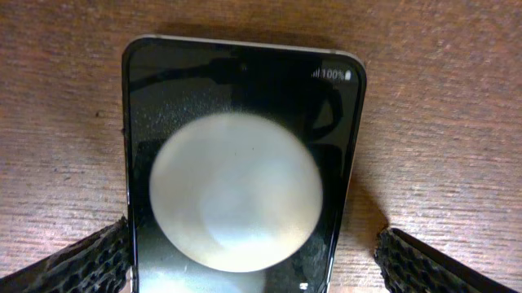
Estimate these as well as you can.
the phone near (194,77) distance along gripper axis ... 0.9 cm.
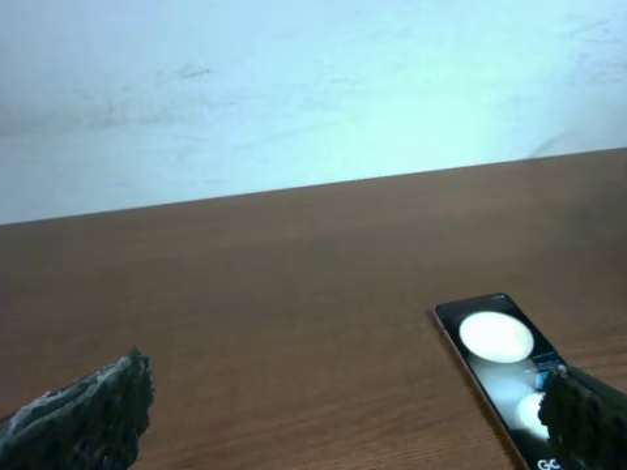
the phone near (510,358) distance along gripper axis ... 17.2 cm.
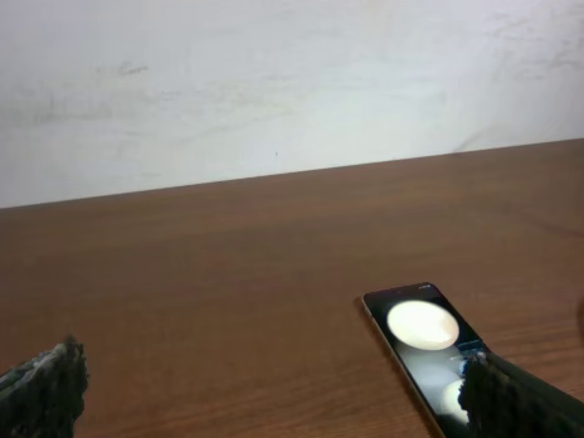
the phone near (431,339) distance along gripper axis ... 17.9 cm.
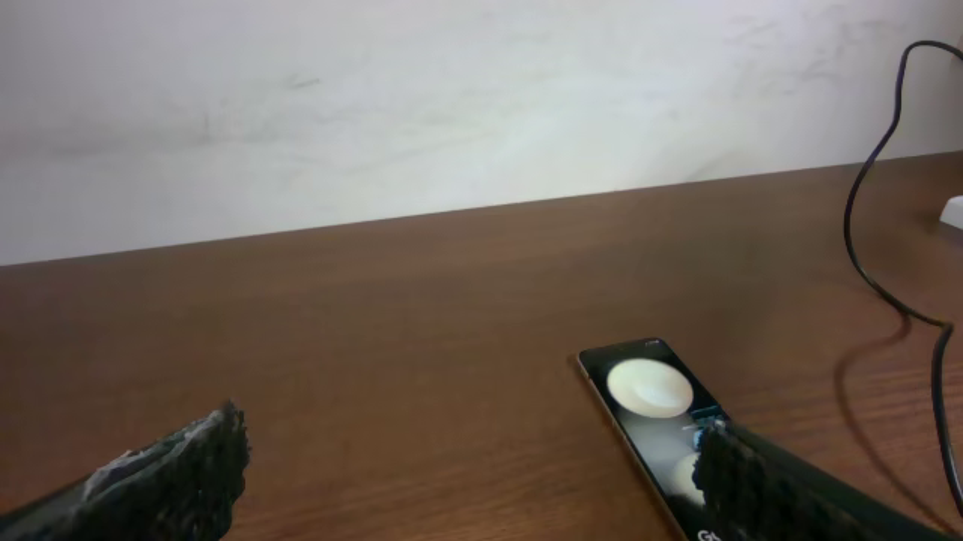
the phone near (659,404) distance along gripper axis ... 17.9 cm.
